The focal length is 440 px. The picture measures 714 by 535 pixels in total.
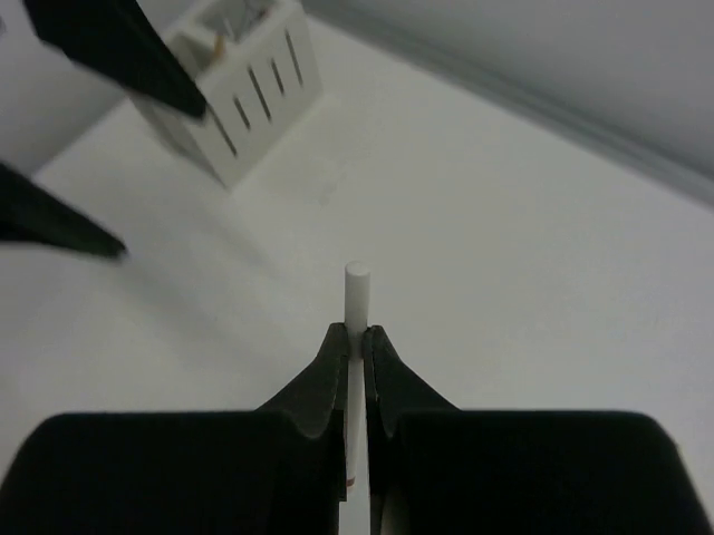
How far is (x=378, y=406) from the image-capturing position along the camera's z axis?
0.082 meters

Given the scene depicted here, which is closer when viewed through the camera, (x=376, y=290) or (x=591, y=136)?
(x=376, y=290)

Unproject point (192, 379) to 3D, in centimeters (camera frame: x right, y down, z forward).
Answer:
(-17.4, 10.7, 44.0)

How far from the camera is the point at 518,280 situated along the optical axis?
1.456 ft

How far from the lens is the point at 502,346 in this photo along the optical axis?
41.8cm

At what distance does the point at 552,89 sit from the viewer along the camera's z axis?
54.9 centimetres

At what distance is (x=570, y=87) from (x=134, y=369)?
594 mm

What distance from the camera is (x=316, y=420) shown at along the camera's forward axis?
72 mm

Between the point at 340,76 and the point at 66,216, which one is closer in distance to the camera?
the point at 66,216

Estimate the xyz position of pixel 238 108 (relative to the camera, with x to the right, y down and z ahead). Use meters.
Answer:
(-0.139, -0.180, 0.477)

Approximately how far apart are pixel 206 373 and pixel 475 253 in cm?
30.2

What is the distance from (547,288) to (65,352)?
0.512 metres

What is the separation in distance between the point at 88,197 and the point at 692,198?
708 millimetres

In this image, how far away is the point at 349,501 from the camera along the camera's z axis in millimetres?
378

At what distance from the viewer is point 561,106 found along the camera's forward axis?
0.548 m

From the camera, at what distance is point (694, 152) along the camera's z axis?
0.484 metres

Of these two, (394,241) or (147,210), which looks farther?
(147,210)
